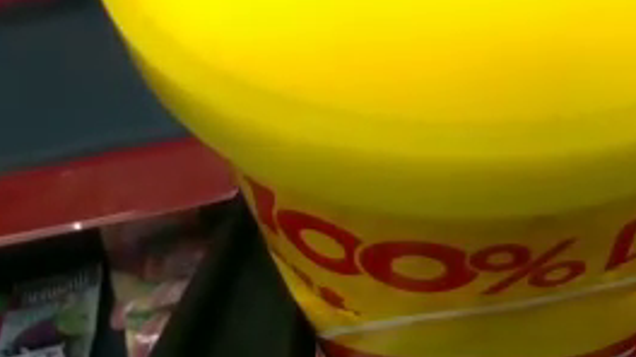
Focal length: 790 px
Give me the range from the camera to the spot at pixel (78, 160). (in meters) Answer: About 0.437 meters.
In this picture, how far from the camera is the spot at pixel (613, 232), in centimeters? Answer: About 6.1 centimeters.
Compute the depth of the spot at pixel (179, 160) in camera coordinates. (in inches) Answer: About 17.2 inches.
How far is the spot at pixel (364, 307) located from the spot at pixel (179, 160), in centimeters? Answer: About 37.2 centimeters.
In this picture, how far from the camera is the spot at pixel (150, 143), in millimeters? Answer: About 436 millimeters.
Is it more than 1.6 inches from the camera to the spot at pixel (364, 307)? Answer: Yes.
